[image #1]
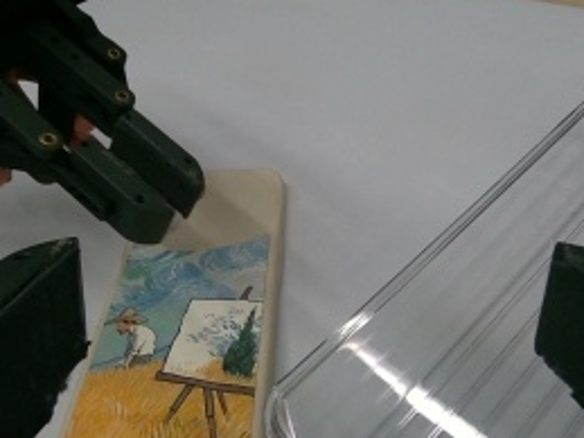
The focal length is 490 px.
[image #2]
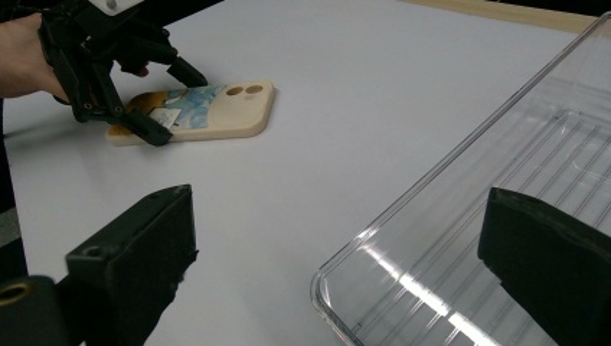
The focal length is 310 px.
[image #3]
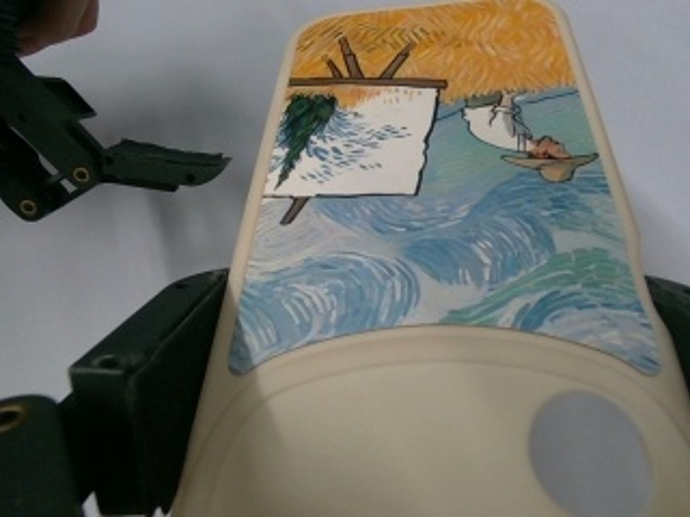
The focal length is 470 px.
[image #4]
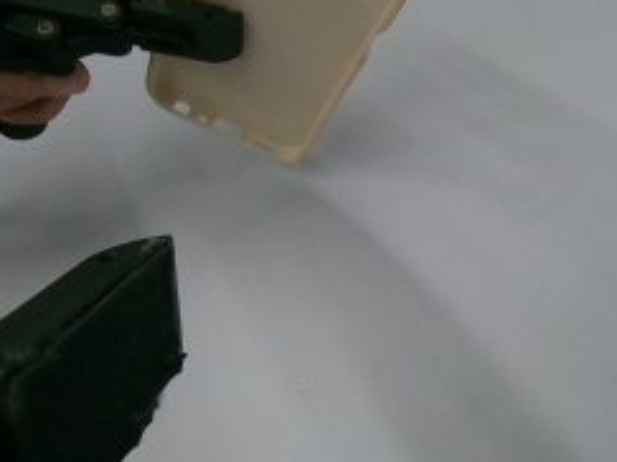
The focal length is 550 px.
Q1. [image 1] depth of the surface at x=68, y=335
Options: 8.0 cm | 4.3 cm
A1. 8.0 cm

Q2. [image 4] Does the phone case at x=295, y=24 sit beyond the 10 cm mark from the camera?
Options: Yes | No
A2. Yes

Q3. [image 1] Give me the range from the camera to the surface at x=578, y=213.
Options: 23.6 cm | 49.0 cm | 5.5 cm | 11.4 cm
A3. 23.6 cm

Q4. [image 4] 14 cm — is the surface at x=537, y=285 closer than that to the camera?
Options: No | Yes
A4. No

